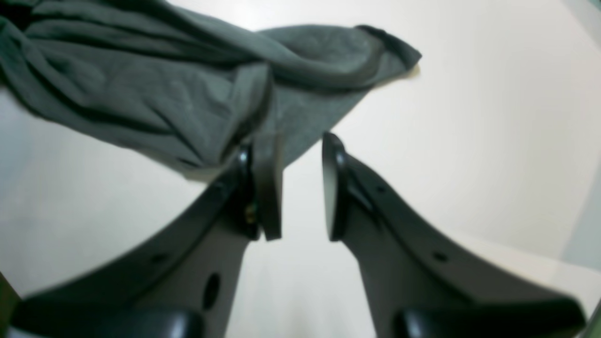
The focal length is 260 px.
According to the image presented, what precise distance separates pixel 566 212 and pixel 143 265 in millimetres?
416

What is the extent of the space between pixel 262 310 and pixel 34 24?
1.183 ft

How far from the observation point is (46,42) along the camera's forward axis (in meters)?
0.250

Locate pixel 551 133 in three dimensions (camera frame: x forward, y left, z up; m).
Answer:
(0.302, -0.297, 0.043)

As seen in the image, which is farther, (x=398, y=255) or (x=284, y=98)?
(x=284, y=98)

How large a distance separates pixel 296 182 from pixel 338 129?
0.073m

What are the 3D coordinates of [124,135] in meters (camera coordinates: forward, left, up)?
(0.247, 0.170, 0.032)

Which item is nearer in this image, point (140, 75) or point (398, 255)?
point (398, 255)

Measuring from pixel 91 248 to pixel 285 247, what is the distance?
183 mm

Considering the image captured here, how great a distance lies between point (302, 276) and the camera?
258mm

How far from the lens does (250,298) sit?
9.88 inches

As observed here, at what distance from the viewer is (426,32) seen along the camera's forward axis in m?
0.301

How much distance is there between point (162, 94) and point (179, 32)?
0.212 ft

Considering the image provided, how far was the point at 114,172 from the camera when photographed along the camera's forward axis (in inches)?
9.81

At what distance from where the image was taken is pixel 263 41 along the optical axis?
24.4 centimetres

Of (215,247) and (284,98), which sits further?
(284,98)

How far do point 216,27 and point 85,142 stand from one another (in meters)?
0.169

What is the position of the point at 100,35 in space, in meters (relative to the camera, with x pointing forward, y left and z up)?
(0.252, 0.199, 0.133)

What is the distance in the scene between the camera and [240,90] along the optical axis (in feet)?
0.814

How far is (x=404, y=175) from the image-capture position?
0.916 feet

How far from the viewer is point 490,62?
1.002 feet
